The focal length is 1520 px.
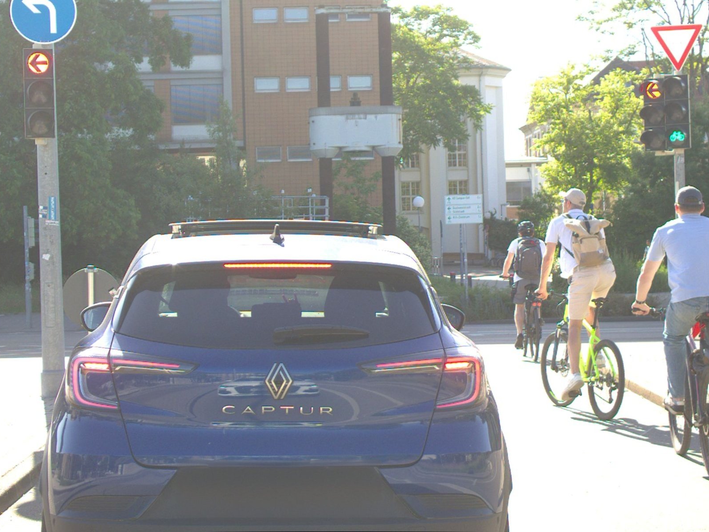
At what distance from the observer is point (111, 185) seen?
180ft

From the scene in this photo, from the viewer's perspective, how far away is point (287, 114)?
79.4m

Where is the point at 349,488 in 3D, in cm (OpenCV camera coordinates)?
(-2, 78, 535)

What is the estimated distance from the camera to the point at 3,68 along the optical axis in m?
55.7

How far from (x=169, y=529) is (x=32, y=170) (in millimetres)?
47572

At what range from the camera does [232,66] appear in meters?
79.5

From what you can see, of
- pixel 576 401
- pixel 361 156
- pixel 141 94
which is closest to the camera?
pixel 576 401

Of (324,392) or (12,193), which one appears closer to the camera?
(324,392)

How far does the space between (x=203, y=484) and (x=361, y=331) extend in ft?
2.52

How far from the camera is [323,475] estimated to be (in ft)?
17.5

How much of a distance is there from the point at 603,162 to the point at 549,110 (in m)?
4.67

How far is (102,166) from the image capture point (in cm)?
5260

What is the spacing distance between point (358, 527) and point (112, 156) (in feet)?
160

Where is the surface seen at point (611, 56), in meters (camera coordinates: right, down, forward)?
(11.80, -9.58, 69.95)

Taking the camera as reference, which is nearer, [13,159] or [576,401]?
[576,401]

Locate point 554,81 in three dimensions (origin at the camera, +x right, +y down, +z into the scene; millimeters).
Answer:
(10314, -9475, 78516)

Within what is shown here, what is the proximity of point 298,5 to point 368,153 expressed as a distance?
15.1 meters

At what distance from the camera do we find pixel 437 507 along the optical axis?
537 centimetres

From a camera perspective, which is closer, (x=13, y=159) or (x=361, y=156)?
(x=13, y=159)

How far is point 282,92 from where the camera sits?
7939cm

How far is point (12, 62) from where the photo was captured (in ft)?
166

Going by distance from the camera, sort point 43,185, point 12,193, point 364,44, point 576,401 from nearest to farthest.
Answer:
point 576,401 < point 12,193 < point 43,185 < point 364,44

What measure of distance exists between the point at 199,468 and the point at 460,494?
93cm
